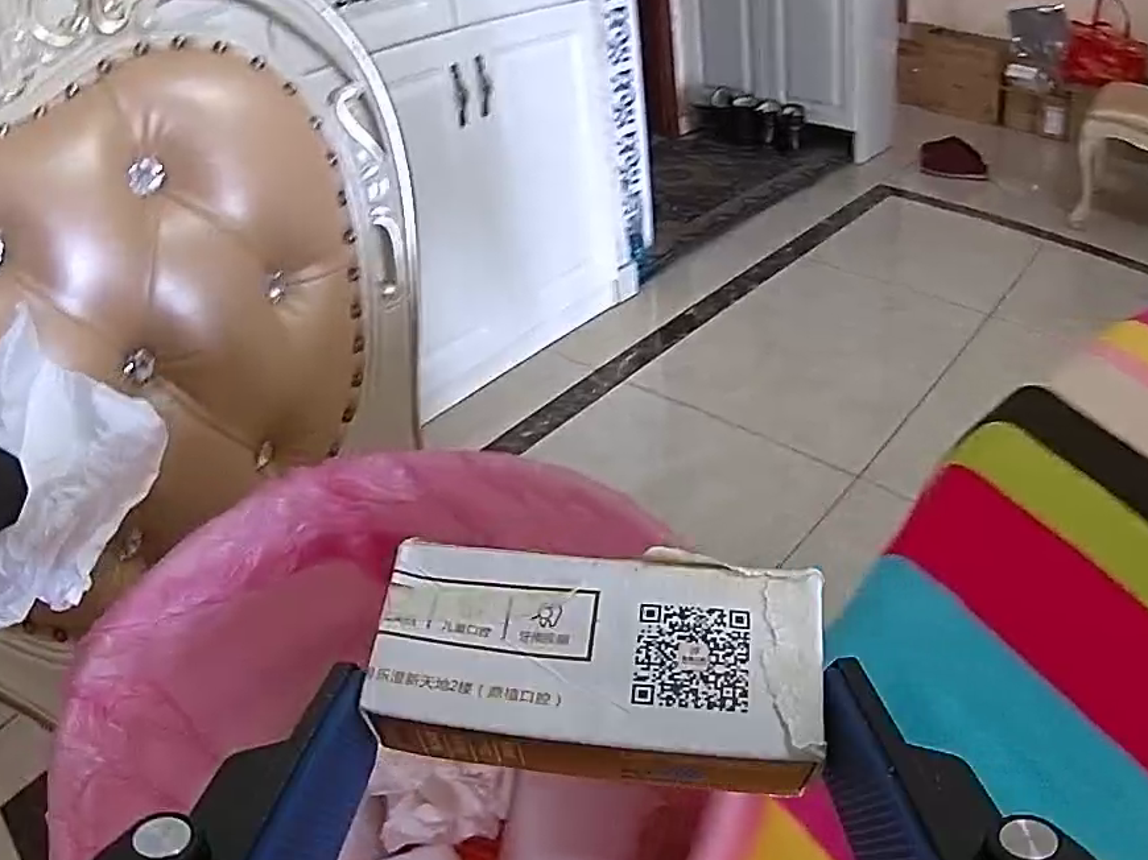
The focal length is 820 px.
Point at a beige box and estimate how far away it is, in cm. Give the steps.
Location: (673, 668)
Endpoints: (374, 641), (821, 684)
Span in pixels = √((821 − 374)² + (684 − 641)²) = 449 px
True span ≈ 6.5 cm
Depth = focal length × true span ÷ span in pixels = 820 × 6.5 ÷ 449 = 11.9 cm
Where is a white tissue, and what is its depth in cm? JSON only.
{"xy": [432, 799], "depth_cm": 32.9}
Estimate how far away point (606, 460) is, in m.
1.62
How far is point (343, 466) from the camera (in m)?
0.32
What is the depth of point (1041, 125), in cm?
313.8
